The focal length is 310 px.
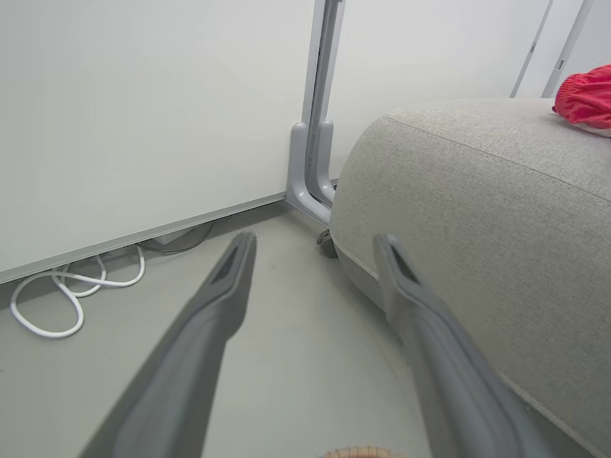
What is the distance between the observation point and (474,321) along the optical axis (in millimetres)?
334

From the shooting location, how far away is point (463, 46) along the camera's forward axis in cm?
85.2

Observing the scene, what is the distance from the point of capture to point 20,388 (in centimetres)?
39.2

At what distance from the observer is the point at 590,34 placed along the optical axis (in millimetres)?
935

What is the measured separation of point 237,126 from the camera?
1.822 feet

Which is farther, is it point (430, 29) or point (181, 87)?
point (430, 29)

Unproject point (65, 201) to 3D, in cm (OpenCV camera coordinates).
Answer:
(-33.7, -3.9, 44.5)

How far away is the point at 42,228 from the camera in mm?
443

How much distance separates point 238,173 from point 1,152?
1.100 ft

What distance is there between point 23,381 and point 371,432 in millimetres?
446

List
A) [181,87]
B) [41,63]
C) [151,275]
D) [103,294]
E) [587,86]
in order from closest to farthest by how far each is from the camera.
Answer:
[587,86], [41,63], [181,87], [103,294], [151,275]

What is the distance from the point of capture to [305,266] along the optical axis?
2.054 feet

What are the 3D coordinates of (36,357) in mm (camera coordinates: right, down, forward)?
(-362, 173, 426)

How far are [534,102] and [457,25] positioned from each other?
1.687 ft

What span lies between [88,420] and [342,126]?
68.3 cm

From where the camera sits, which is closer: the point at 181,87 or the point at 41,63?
the point at 41,63

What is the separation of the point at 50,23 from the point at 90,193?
0.715 feet

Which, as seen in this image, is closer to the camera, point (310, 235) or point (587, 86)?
point (587, 86)

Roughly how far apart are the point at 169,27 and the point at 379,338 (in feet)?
1.816

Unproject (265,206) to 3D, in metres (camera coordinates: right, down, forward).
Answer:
(-0.099, -0.057, 0.790)

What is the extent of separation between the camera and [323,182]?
746 millimetres

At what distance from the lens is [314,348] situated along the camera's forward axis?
0.479 m

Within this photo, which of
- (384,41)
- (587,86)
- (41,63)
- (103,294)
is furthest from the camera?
(384,41)
